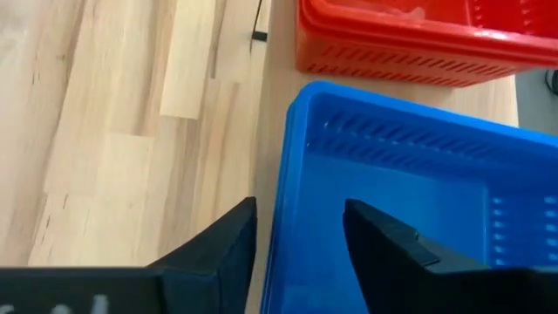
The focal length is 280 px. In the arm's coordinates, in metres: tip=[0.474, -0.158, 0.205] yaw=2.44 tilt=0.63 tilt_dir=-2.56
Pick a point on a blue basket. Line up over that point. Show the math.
Blue basket: at (456, 171)
Going straight down, the gripper lands at: (275, 213)
Offset right in the image ≈ 0.096 m
Offset up in the image ≈ 0.022 m
Image right, in the arm's axes = (cos(yaw), sin(yaw)) = (cos(2.44), sin(2.44)) = (-0.764, 0.645)
Image up, in the arm's axes = (-sin(yaw), cos(yaw)) = (-0.645, -0.764)
Move = offset right * image right + offset up * image up = 0.096 * (-0.764, 0.645) + 0.022 * (-0.645, -0.764) = (-0.088, 0.045) m
Goal = tip + move = (0.474, -0.158) + (-0.088, 0.045) = (0.386, -0.113) m
Distance to move = sqrt((-0.088)^2 + 0.045^2) = 0.099 m
Lined up already (within 0.02 m)? 0.099 >= 0.02, so no
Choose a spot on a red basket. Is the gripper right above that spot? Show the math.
Red basket: at (459, 43)
Going straight down, the gripper lands at: (275, 213)
Offset right in the image ≈ 0.072 m
Offset up in the image ≈ 0.074 m
Image right, in the arm's axes = (cos(yaw), sin(yaw)) = (cos(2.44), sin(2.44)) = (-0.764, 0.645)
Image up, in the arm's axes = (-sin(yaw), cos(yaw)) = (-0.645, -0.764)
Move = offset right * image right + offset up * image up = 0.072 * (-0.764, 0.645) + 0.074 * (-0.645, -0.764) = (-0.103, -0.010) m
Goal = tip + move = (0.474, -0.158) + (-0.103, -0.010) = (0.371, -0.168) m
Distance to move = sqrt((-0.103)^2 + (-0.010)^2) = 0.103 m
Lined up (within 0.02 m)? 0.103 >= 0.02, so no
